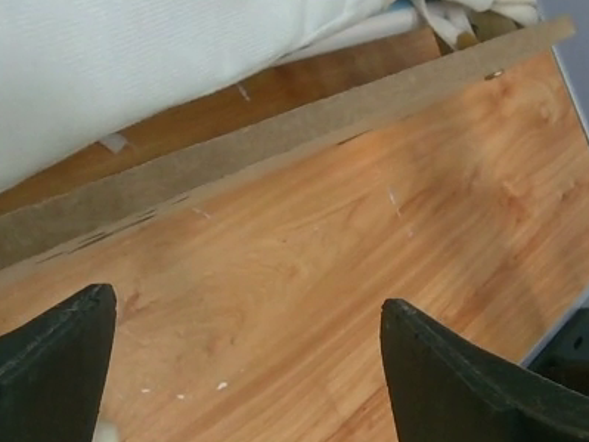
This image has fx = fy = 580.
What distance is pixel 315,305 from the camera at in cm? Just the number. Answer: 38
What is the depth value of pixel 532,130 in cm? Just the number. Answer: 56
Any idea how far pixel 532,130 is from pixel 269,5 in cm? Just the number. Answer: 43
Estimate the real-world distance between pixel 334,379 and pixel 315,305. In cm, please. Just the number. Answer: 5
